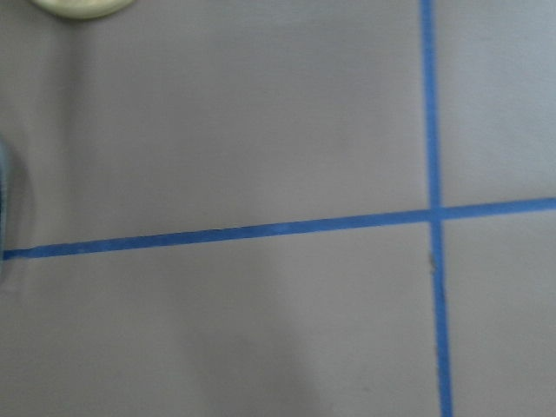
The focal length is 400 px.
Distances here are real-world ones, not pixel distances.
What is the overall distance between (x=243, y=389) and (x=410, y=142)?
9.56 inches

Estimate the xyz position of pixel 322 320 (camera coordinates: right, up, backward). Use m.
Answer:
(0.035, -0.092, -0.327)

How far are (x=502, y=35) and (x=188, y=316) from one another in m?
0.33

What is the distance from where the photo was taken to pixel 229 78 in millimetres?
320

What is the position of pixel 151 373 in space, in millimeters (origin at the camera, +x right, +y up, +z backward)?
(-107, -140, -337)

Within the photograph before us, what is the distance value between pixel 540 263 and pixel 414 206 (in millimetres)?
108

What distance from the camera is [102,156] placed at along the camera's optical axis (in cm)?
32.7

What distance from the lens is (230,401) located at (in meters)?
0.34

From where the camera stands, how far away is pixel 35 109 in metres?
0.33

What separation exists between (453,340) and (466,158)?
145 mm

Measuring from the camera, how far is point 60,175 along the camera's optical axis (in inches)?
12.94

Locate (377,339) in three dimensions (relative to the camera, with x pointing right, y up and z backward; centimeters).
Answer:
(8.0, -10.7, -32.5)

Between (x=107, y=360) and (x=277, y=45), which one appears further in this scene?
(x=107, y=360)

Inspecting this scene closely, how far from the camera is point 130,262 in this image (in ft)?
1.09

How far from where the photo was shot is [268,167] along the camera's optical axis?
32.2cm

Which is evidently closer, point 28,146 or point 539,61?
point 539,61

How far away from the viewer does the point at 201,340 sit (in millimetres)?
333

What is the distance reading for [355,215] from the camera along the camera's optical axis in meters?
0.32

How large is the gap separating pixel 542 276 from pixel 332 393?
0.19 meters

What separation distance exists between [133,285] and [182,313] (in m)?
0.05
